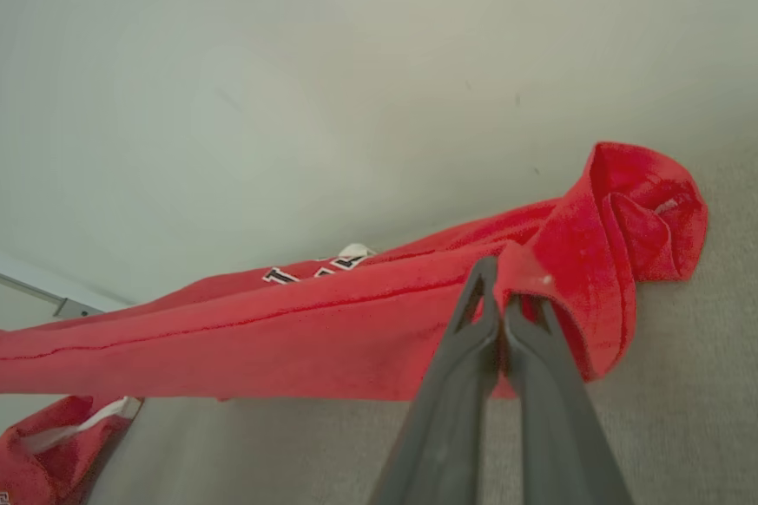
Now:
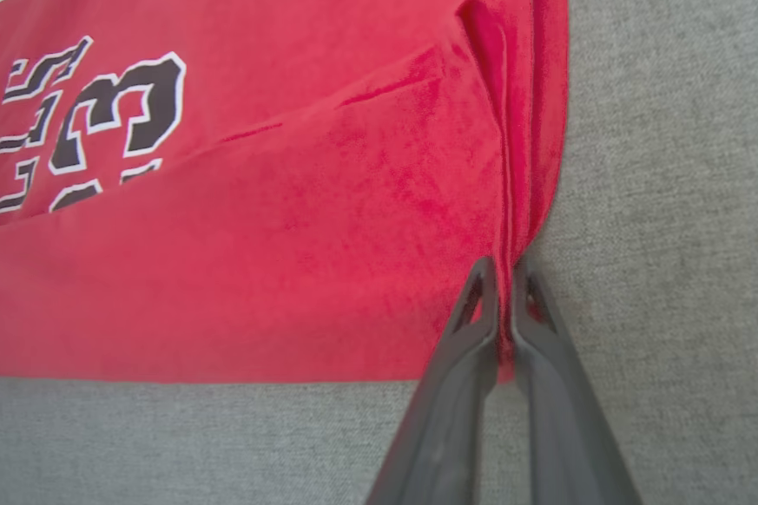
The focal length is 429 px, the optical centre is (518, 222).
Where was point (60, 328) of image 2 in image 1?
out of view
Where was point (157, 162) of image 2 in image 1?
out of view
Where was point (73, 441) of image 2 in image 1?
out of view
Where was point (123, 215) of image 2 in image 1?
out of view
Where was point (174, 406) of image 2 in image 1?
out of view
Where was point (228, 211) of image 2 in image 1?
out of view
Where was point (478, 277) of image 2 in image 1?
on the gripper
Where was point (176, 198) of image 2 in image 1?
out of view
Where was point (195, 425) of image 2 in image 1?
out of view
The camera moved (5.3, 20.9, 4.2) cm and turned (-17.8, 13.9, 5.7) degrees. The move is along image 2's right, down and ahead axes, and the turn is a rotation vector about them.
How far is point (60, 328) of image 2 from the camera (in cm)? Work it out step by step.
Match in image 1: out of view, so can't triangulate
Depth by eye ≈ 15.0 cm
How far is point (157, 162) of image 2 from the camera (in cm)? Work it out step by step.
Match in image 1: out of view, so can't triangulate
Depth by eye ≈ 14.7 cm
